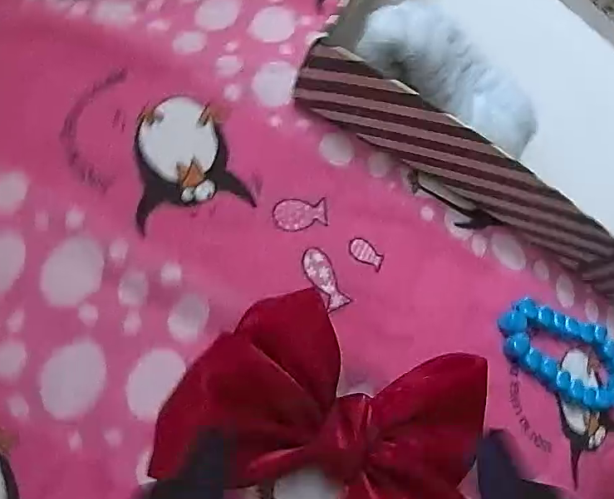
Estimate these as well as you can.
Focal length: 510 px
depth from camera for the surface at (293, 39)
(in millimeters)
212mm
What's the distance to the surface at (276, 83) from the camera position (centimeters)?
20.0cm
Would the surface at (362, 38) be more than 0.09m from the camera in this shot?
yes
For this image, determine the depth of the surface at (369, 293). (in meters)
0.180m
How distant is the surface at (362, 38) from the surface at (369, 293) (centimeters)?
9.3cm
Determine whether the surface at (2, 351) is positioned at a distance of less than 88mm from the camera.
no
